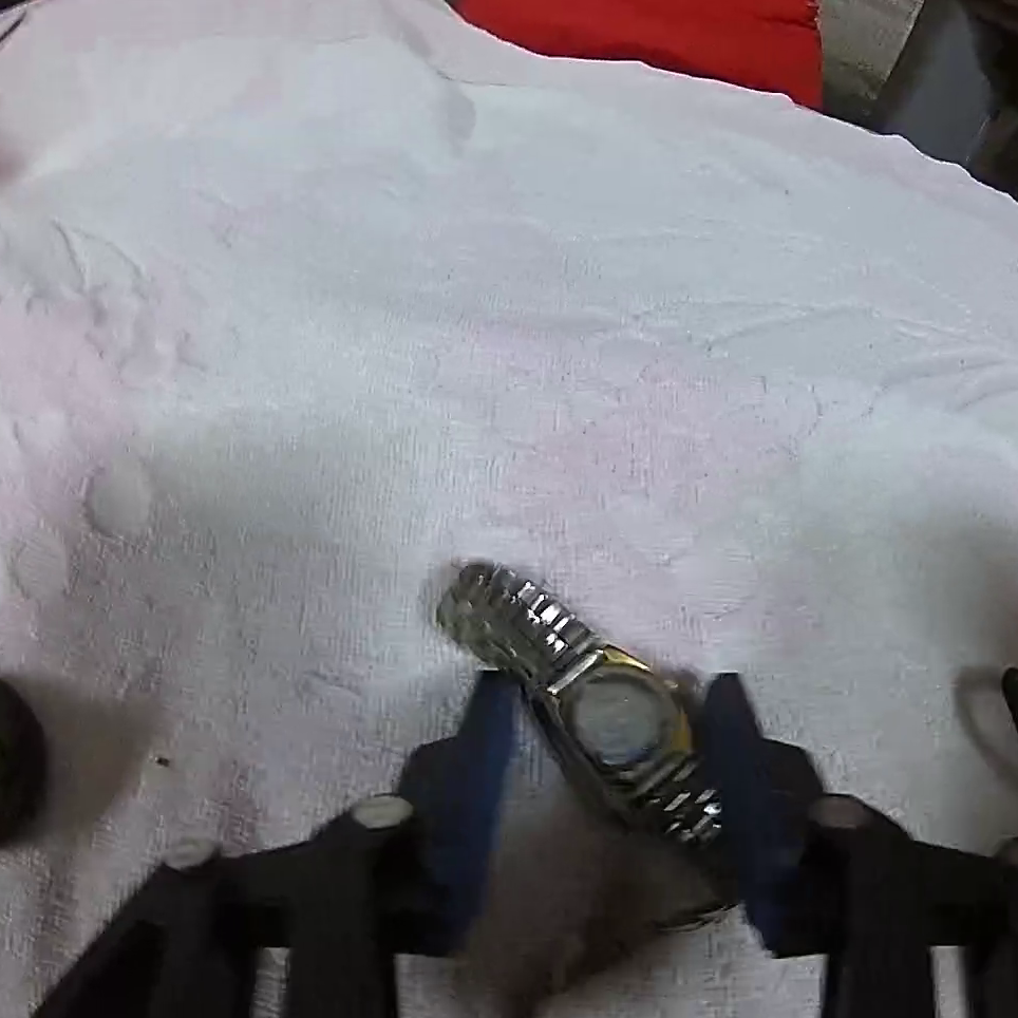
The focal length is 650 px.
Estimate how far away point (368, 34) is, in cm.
28.8
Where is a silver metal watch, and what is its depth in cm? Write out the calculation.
Position in the image: (617, 728)
Endpoints: (546, 738), (639, 660)
Apparent size = sqrt((639 - 546)**2 + (738 - 660)**2) = 121 px
Real size ~ 2.3 cm
Depth = focal length * real size / apparent size = 650 * 2.3 / 121 = 12.4 cm
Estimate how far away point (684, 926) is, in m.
0.10
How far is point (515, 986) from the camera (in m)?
0.09
